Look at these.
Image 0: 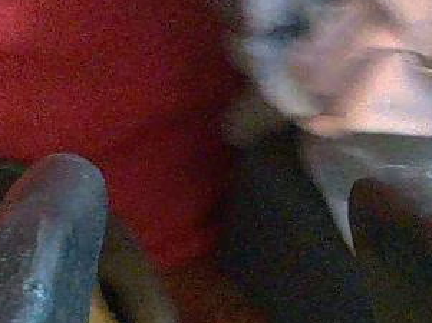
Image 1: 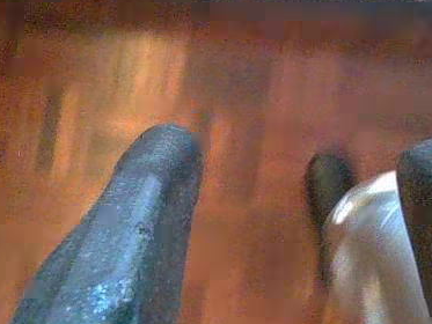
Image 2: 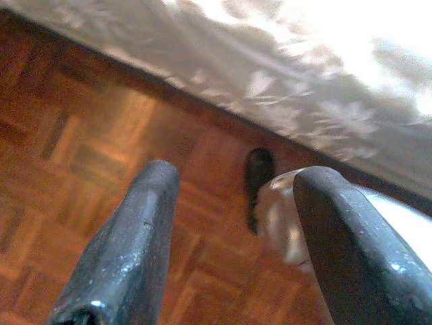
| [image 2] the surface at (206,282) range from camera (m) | 0.684 |
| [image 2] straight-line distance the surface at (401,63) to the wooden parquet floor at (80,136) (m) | 0.666 |
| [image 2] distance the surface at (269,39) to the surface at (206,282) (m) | 0.601 |
